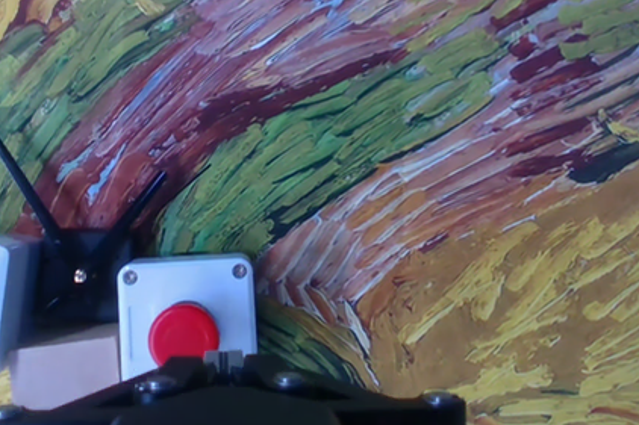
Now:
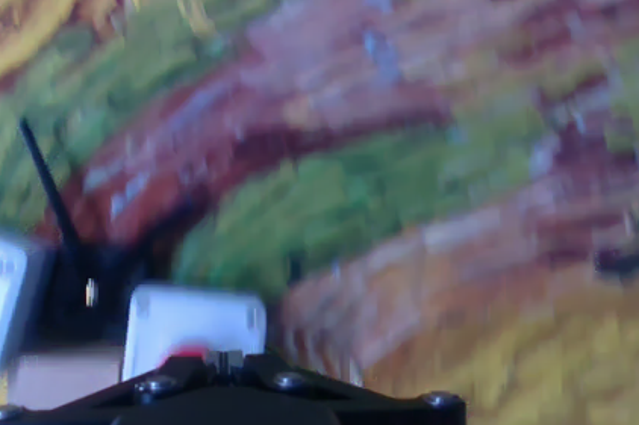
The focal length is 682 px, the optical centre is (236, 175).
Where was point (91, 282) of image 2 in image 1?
[79, 268]
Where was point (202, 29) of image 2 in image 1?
[149, 7]
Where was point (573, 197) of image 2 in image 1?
[537, 110]
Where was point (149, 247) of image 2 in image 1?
[130, 226]
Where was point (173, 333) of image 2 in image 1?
[164, 303]
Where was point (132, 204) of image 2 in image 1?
[108, 189]
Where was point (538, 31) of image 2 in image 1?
out of view
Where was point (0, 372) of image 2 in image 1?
[1, 365]
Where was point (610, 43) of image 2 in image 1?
out of view
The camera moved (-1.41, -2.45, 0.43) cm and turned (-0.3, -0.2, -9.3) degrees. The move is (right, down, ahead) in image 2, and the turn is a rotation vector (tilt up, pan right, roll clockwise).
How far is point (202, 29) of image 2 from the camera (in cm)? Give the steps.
Same point in image 1: (149, 7)
Lens distortion: small
Corrected for the turn = (149, 7) rotated by (0.3, 0.2, 9.3) degrees = (180, -8)
Parallax in y = -8 − 29 = -37 px
Pixels from centre = -8 − 175 = -183 px
Depth = (focal length × move down − pixels from centre × move ahead) / parallax = (682 × (-2.45) − (-183) × 0.43) / (-37) = (-1670.9 − (-78.69)) / (-37) = -1592.21 / (-37) = 43.0 cm
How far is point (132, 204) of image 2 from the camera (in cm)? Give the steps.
Same point in image 1: (108, 189)
Lens distortion: small
Corrected for the turn = (108, 189) rotated by (0.3, 0.2, 9.3) degrees = (110, 165)
Parallax in y = 165 − 204 = -39 px
Pixels from centre = 165 − 175 = -10 px
Depth = (focal length × move down − pixels from centre × move ahead) / parallax = (682 × (-2.45) − (-10) × 0.43) / (-39) = (-1670.9 − (-4.3)) / (-39) = -1666.6 / (-39) = 42.7 cm
